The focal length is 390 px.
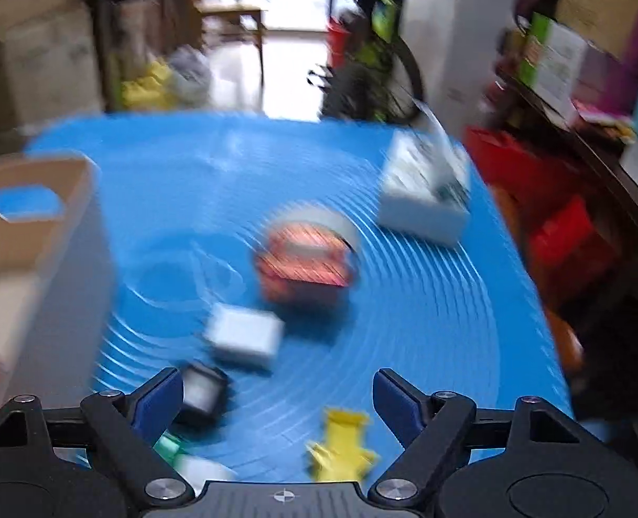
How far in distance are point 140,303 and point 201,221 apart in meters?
0.116

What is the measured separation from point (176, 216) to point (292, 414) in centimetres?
24.6

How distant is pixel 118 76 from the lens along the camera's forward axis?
120.0 centimetres

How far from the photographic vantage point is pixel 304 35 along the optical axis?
2750mm

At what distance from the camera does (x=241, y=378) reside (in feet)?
0.884

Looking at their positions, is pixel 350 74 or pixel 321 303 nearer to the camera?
pixel 321 303

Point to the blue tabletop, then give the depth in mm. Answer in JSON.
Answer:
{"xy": [417, 316], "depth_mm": 327}

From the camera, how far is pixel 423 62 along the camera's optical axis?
4.812ft

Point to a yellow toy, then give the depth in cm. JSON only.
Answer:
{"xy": [341, 447], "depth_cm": 22.3}

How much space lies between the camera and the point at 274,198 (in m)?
0.428

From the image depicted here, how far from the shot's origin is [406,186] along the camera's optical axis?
37.4cm

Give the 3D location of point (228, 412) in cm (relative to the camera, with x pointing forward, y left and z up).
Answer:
(25.0, 6.1, -10.5)

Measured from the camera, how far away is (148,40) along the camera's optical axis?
4.680 feet

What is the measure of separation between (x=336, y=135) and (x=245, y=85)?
1629 millimetres

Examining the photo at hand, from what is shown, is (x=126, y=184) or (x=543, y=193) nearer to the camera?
(x=126, y=184)

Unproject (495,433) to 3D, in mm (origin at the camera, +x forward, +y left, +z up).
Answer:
(84, -45, -43)

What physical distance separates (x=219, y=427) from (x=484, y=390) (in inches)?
7.98

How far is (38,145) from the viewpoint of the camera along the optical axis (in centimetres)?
50.5

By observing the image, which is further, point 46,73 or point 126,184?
point 46,73
